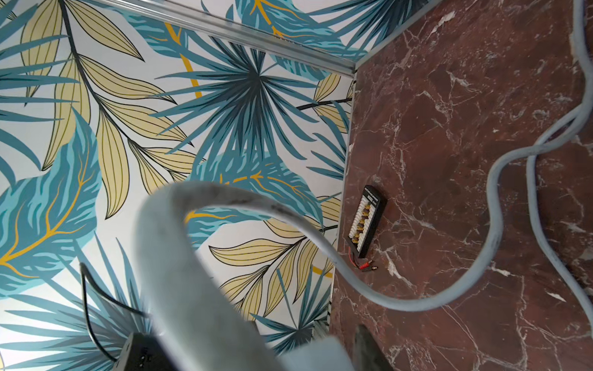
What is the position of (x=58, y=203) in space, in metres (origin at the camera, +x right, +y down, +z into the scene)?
(-0.526, 0.037, 0.576)

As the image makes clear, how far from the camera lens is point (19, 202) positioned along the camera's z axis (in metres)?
0.555

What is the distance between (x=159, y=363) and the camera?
198 mm

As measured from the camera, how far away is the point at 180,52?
650 millimetres

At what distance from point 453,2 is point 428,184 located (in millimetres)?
284

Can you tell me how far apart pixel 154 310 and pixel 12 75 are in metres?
0.781

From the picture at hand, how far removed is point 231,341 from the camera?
0.207 ft

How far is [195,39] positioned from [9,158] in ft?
1.533

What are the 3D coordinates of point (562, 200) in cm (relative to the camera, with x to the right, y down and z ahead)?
(27.6, 1.4, 25.4)

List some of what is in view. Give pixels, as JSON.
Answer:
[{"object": "thick white cord", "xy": [168, 244]}]

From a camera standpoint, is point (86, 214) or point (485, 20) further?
point (86, 214)

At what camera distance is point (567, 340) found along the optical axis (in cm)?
23.6

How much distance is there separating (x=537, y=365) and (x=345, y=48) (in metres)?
0.698

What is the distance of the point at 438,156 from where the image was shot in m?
0.410

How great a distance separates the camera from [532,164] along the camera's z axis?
27.9 cm

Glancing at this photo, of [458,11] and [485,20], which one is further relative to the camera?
[458,11]

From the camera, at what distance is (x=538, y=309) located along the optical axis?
0.260m

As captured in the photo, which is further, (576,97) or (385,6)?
(385,6)
